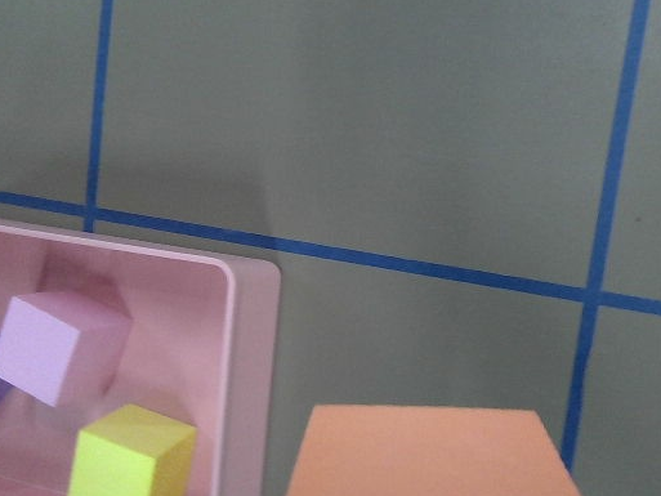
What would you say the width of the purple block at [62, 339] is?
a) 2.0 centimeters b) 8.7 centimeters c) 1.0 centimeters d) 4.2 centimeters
b
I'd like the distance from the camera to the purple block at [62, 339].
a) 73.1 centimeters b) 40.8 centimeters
b
